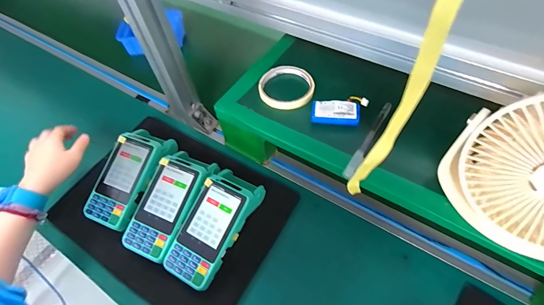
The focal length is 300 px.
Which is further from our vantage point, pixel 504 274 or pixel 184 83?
pixel 184 83

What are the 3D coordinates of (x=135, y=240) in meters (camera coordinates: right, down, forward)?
(-0.200, 0.128, 0.427)

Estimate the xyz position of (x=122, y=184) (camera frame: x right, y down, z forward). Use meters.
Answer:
(-0.239, 0.051, 0.468)

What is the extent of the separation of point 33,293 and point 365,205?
3.963ft

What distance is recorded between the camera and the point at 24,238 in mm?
396

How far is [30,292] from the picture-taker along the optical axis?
3.345 feet

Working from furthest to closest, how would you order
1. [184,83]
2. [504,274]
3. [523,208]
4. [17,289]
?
1. [184,83]
2. [504,274]
3. [17,289]
4. [523,208]

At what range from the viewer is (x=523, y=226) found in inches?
11.36

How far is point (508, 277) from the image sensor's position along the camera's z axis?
0.403 m

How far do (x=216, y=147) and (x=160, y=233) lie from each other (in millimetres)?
186

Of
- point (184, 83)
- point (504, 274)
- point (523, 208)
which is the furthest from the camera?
point (184, 83)

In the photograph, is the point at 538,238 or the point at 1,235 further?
the point at 1,235

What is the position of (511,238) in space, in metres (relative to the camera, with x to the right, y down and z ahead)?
(0.241, 0.087, 0.304)

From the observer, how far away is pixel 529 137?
0.267 m

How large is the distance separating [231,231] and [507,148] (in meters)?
0.327

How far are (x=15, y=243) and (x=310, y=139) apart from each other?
424mm

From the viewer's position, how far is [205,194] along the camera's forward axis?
17.16 inches

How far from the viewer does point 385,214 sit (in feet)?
1.539

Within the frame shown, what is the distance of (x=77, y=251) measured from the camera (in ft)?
1.537

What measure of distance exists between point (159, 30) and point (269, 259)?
37.3cm

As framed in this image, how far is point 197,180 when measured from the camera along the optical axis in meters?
0.442

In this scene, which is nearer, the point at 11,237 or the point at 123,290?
the point at 11,237

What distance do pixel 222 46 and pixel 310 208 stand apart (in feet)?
1.529
